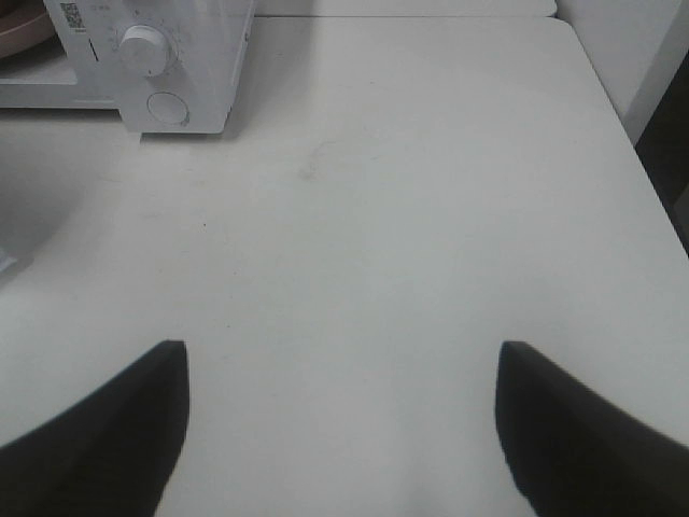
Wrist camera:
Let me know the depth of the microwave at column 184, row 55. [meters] 0.450 meters
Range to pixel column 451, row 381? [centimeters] 36.9 centimeters
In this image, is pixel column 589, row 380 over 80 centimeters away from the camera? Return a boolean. false
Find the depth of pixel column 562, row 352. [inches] 15.1 inches
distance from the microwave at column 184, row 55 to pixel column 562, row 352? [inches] 14.8 inches
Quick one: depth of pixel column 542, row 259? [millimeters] 437 millimeters
